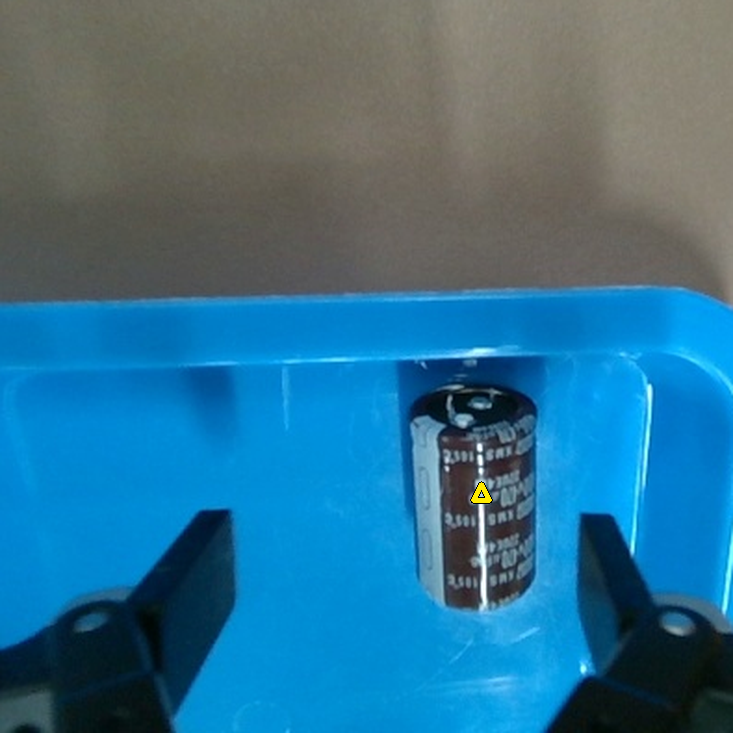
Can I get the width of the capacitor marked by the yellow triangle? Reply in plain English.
I'd say 1.1 in.

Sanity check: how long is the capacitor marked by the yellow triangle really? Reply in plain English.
Best guess, 2.1 in.

